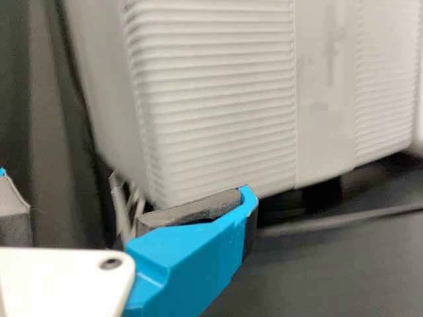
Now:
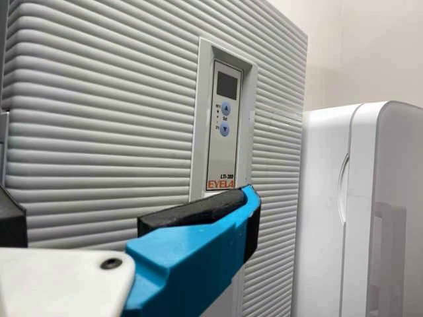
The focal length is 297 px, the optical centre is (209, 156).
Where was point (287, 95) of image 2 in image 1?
out of view
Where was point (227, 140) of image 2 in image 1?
out of view
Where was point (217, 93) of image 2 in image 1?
out of view
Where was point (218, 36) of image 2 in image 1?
out of view
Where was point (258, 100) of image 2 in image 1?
out of view
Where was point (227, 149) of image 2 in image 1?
out of view
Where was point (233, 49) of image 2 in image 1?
out of view
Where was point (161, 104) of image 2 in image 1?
out of view
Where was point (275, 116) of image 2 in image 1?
out of view
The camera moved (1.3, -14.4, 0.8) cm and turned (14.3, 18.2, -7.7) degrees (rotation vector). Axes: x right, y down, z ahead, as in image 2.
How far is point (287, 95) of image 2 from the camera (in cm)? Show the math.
Same point in image 1: out of view, so can't triangulate
Estimated depth ~ 33.4 cm
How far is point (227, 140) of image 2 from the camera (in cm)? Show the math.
Same point in image 1: out of view, so can't triangulate
Estimated depth ~ 26.8 cm
